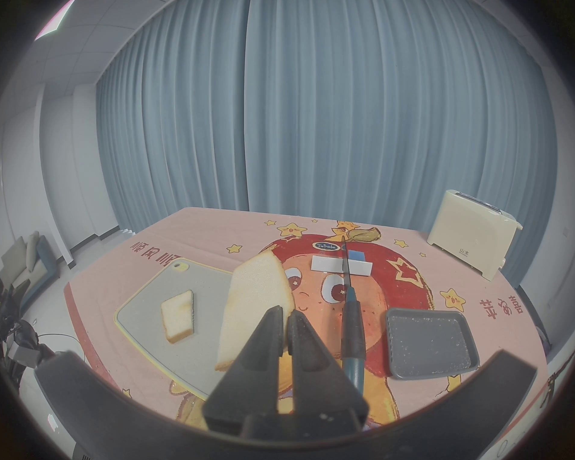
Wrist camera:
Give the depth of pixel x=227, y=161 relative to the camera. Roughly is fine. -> 99 centimeters.
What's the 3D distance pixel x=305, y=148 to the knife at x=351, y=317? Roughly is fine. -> 93 centimeters.
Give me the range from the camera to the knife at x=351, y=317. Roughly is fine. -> 14 centimeters.
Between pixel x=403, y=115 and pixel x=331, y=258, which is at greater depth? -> Pixel x=403, y=115.
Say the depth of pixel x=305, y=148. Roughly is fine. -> 87 centimeters.
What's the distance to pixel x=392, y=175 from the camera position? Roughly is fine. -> 79 centimeters.
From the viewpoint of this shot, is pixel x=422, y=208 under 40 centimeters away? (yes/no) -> No.
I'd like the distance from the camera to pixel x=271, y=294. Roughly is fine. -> 9 centimeters.
